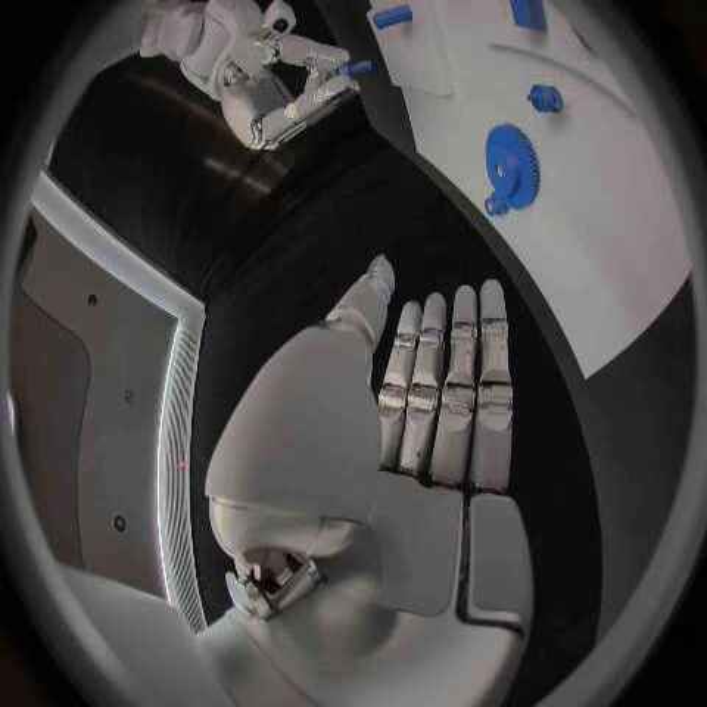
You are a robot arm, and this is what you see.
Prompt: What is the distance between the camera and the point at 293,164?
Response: 1.111 meters

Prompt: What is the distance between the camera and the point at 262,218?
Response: 1.329 meters

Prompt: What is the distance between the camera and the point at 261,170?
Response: 1.052 meters

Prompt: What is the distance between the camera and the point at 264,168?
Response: 1.055 meters

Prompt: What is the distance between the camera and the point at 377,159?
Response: 1.089 meters

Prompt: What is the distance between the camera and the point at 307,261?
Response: 1.111 meters

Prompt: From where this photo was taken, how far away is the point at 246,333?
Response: 1.205 meters

